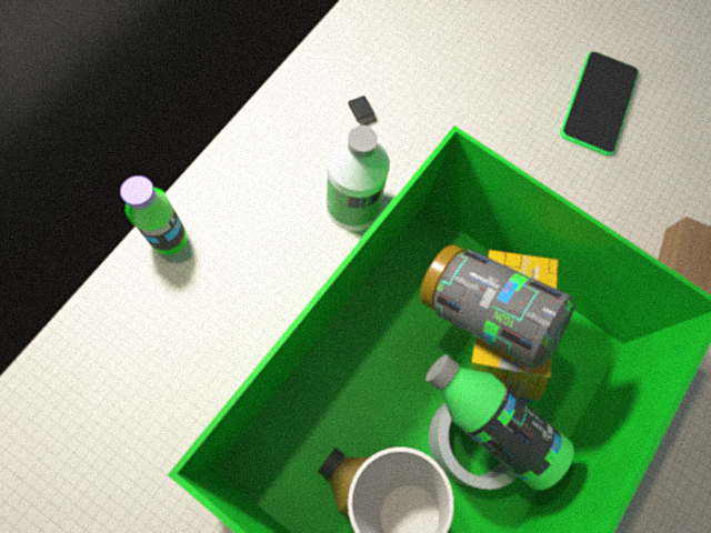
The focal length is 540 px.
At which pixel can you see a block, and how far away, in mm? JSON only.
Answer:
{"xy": [689, 251], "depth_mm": 648}

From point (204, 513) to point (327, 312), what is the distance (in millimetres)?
242

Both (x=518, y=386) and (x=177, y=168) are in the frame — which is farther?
(x=177, y=168)

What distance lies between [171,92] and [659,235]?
0.69 m

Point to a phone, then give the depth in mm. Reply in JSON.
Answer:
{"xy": [600, 103], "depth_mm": 751}

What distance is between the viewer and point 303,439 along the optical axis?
58.4 cm

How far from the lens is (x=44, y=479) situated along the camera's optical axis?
1.826ft

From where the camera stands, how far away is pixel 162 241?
60.5cm

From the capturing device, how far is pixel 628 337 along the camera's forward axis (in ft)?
2.05

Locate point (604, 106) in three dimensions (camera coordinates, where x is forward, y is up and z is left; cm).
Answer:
(75.0, 22.2, -34.5)

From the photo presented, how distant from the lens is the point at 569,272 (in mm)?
597

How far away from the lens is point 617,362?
622mm

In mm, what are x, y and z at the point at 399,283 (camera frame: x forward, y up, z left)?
(650, -21, -53)

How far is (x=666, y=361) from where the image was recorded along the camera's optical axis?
20.33 inches

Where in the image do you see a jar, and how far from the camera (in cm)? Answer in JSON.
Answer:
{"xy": [498, 304], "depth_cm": 46.7}

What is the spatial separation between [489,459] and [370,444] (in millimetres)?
131

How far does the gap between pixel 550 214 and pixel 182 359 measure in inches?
16.60

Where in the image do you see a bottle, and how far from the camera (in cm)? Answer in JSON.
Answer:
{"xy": [356, 179], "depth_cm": 56.0}

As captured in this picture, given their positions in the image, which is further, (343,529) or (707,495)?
(707,495)

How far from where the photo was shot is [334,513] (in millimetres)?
562

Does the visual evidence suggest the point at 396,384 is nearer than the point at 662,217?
Yes
